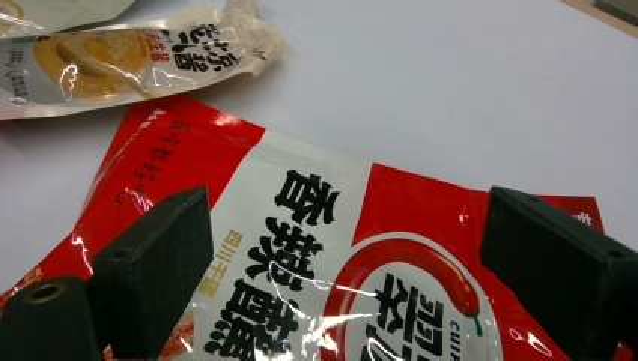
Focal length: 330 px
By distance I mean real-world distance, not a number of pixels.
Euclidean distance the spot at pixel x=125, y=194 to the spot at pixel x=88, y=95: 6.2 cm
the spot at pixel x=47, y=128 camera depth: 15.7 cm
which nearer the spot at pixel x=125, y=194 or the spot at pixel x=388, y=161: The spot at pixel x=125, y=194
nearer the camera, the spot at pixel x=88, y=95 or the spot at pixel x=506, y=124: The spot at pixel x=88, y=95
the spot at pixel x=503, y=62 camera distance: 24.3 cm
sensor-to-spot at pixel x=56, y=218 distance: 13.3 cm
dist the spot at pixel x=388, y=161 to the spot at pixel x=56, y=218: 15.3 cm
